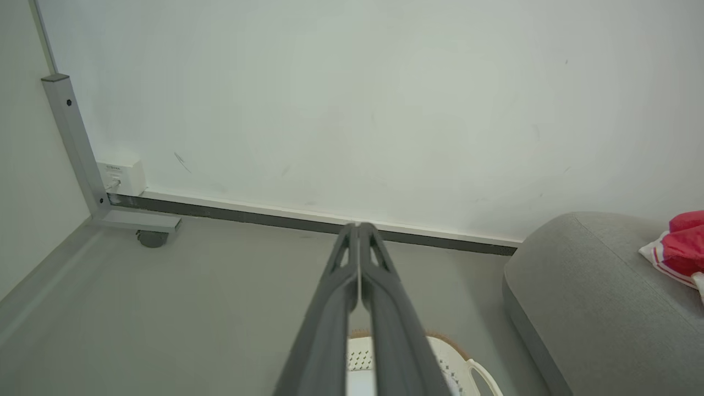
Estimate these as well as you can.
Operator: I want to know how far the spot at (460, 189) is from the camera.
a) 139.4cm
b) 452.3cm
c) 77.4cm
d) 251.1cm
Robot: c
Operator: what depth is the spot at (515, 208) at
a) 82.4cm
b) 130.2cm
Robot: a
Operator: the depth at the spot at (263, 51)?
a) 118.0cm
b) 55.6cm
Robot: b
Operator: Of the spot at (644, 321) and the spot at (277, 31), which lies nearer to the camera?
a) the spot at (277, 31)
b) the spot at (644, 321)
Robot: b
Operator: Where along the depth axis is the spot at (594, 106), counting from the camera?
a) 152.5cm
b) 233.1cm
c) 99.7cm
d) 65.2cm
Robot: d
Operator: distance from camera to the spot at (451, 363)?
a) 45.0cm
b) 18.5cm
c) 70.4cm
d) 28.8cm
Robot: a
